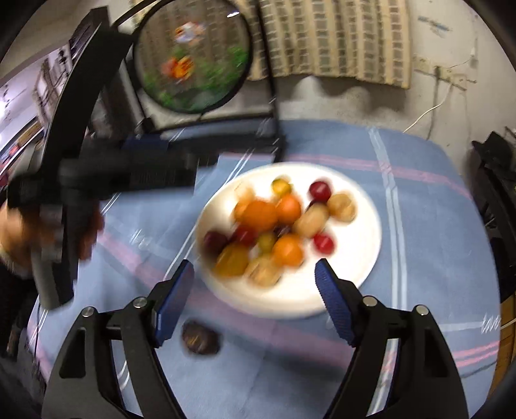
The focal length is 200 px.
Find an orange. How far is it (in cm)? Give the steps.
Location: (289, 210)
Endpoints: (278, 219), (298, 199)
Apparent span = √((298 - 278)² + (219 - 199)²) = 28 px
True span ≈ 3.9 cm
Distance = focal length × true span / apparent span = 200 × 3.9 / 28 = 27.9 cm
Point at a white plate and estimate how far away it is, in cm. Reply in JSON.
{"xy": [294, 297], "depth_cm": 20.6}
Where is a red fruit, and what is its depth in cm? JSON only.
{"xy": [319, 190], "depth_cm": 28.5}
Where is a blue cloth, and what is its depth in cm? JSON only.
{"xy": [285, 368], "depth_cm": 16.0}
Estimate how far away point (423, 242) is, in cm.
21.0
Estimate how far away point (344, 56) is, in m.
0.597
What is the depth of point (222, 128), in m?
0.577
